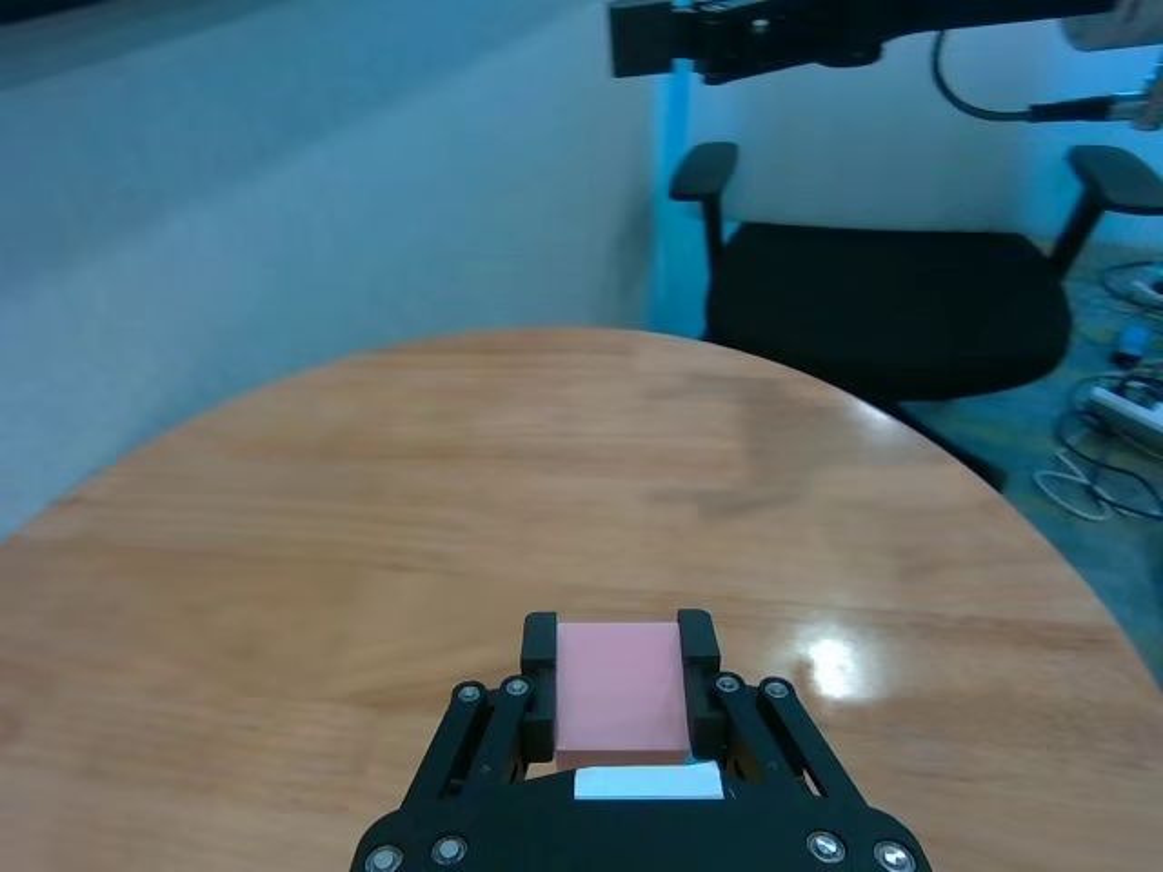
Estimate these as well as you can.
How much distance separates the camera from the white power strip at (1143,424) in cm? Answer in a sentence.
It's about 136.5 centimeters away.
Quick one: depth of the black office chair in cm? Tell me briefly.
Looks like 107.9 centimeters.
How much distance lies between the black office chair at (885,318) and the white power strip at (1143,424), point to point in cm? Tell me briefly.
70.7 centimeters
